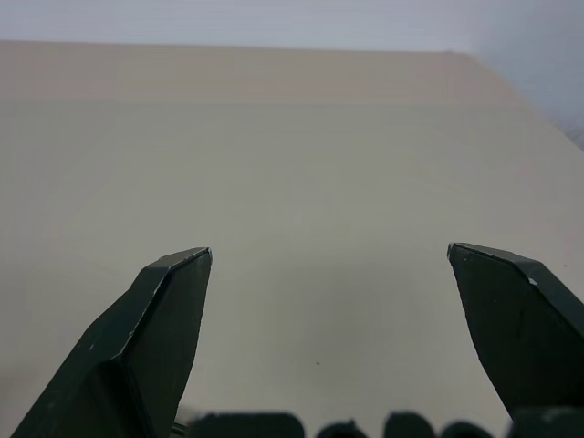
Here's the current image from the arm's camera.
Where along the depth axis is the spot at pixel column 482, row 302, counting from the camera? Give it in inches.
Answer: That's 3.4in.
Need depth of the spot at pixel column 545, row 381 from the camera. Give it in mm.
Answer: It's 66mm away.
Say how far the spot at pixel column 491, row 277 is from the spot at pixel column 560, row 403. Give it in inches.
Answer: They're about 1.1in apart.
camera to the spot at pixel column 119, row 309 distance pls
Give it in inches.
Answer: That's 2.6in.
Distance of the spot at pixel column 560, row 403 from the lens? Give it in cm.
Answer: That's 6.3cm.
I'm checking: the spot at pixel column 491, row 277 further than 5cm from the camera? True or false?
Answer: true
